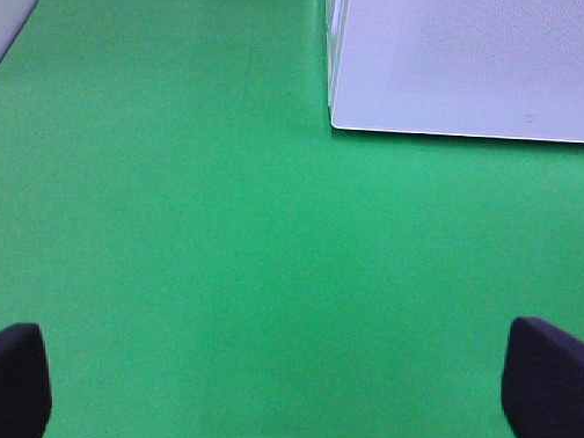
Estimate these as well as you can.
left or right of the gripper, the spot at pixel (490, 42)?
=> Right.
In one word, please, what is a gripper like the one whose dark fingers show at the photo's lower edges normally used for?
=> Grasping
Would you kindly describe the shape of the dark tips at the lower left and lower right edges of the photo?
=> The dark tips are blunt with rounded corners.
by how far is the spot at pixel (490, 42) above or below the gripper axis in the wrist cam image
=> Up 3.8 cm.
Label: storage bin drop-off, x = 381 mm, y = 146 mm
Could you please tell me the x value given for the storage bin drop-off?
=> 381 mm
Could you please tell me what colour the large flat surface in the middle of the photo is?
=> The large flat surface is green.
